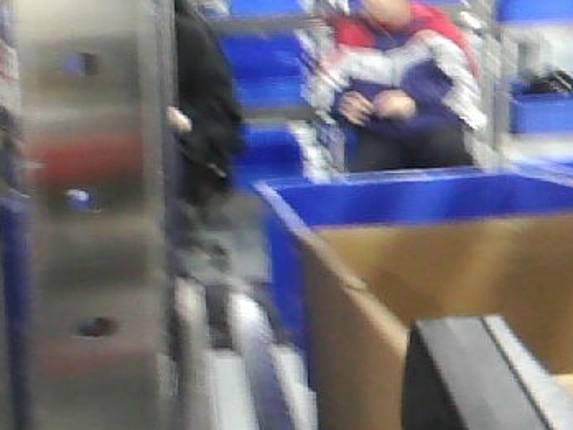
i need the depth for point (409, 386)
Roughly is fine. 12 cm.
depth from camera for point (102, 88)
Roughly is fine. 27 cm.
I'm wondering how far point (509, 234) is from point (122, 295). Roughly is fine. 40 cm.
